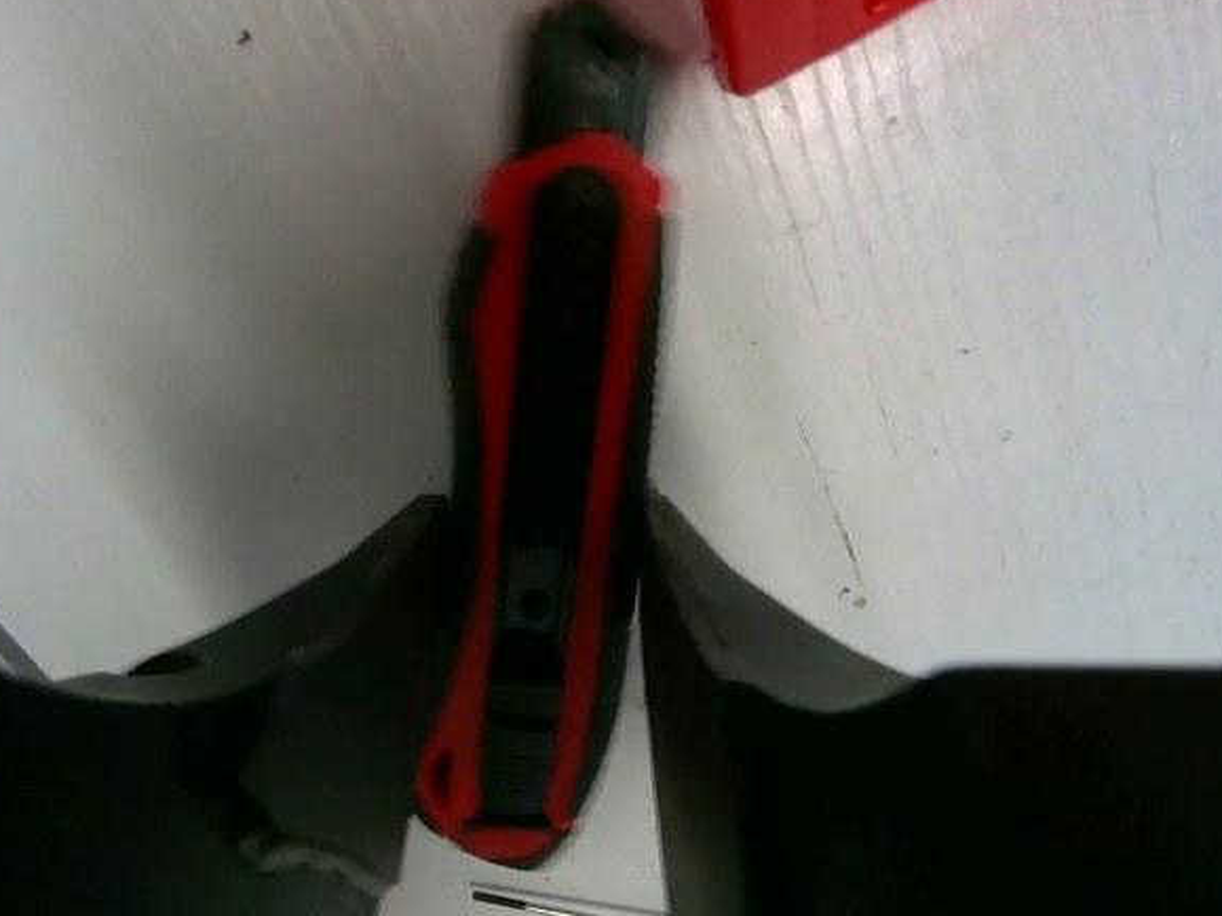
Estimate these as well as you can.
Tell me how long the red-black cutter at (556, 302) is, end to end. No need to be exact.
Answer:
14 centimetres
